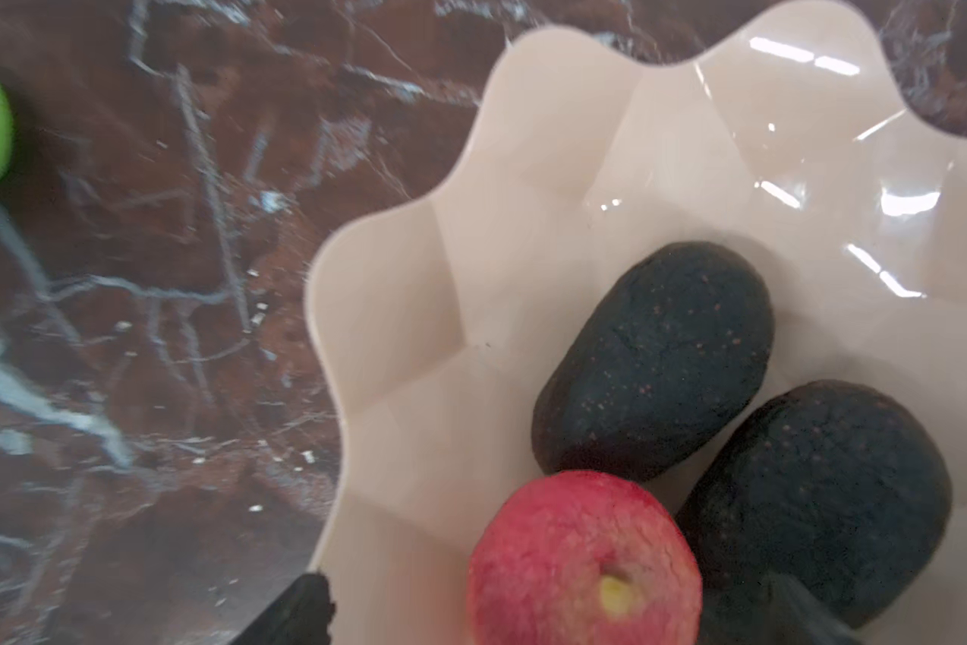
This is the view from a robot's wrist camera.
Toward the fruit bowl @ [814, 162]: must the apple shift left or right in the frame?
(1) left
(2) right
(2)
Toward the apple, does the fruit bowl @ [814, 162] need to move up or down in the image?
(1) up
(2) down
(2)
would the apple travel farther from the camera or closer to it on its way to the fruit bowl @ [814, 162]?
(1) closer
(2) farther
(2)
